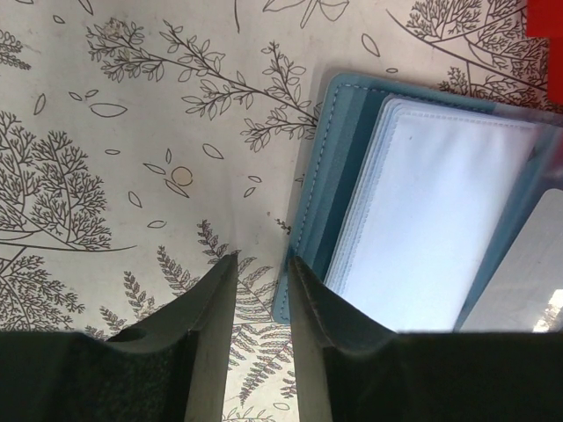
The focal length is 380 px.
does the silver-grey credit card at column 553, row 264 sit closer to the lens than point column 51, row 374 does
no
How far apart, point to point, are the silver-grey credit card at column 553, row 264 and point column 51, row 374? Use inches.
Straight line: 6.4 inches.
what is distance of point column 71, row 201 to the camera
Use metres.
Around 0.131 metres.
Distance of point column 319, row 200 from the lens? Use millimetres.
That's 141 millimetres.
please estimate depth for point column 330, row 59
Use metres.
About 0.123 metres from the camera.
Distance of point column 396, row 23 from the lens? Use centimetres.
Estimated at 12.1 centimetres.
